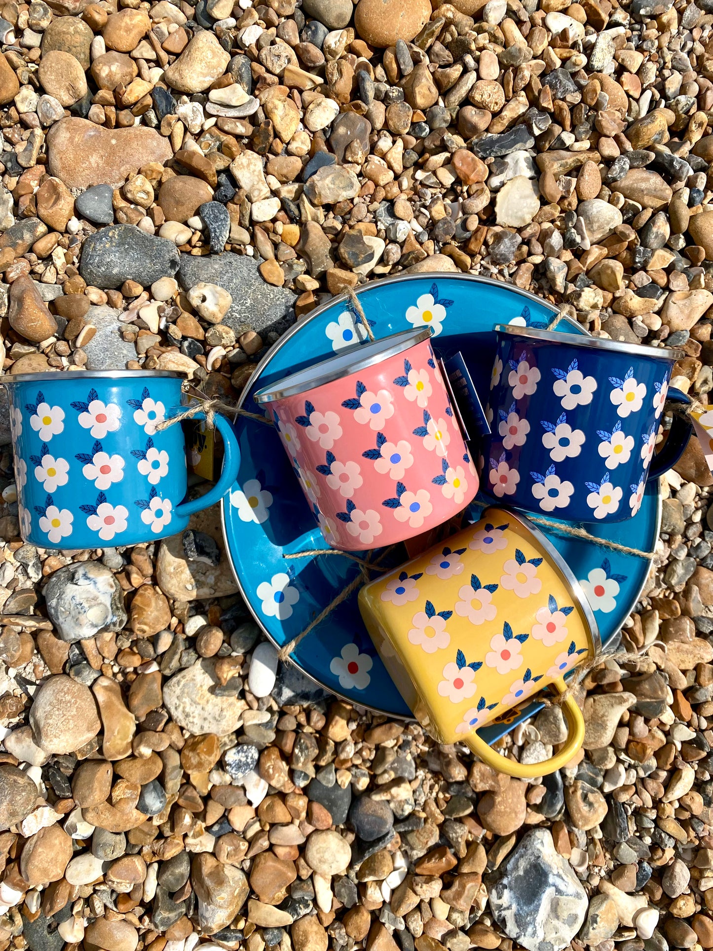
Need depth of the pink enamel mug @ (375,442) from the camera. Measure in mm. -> 363
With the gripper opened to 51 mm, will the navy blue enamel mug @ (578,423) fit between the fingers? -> no
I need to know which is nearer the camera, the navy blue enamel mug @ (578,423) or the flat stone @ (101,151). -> navy blue enamel mug
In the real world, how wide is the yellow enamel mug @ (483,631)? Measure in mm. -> 96
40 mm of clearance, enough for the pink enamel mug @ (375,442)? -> no
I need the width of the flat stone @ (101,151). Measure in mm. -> 66
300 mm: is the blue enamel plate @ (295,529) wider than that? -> no
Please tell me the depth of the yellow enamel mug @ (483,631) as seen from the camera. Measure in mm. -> 376
